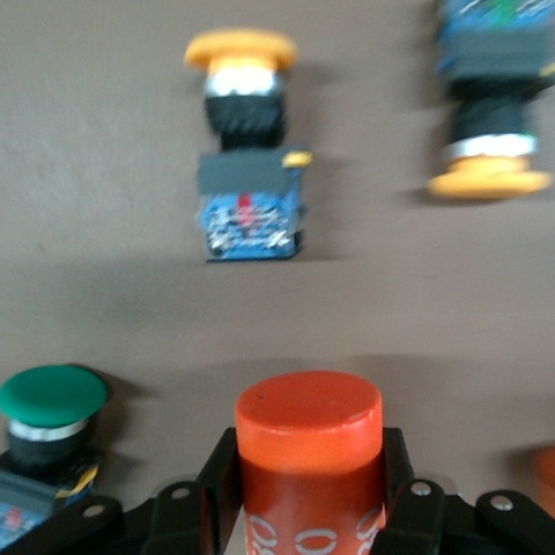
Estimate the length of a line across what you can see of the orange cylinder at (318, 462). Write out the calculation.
Actual size ≈ 4.2 cm
Endpoints: (241, 464), (380, 462)
Size in the image = √((380 - 241)² + (464 - 462)²) = 139 px
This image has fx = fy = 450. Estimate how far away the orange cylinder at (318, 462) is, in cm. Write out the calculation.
Distance from the camera = focal length × actual size / size in the image = 450 × 4.2 / 139 = 13.6 cm
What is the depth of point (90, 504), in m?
0.107
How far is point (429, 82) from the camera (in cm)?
17.6
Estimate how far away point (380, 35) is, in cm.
17.4
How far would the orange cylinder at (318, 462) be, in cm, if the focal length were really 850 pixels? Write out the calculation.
Distance from the camera = focal length × actual size / size in the image = 850 × 4.2 / 139 = 25.7 cm
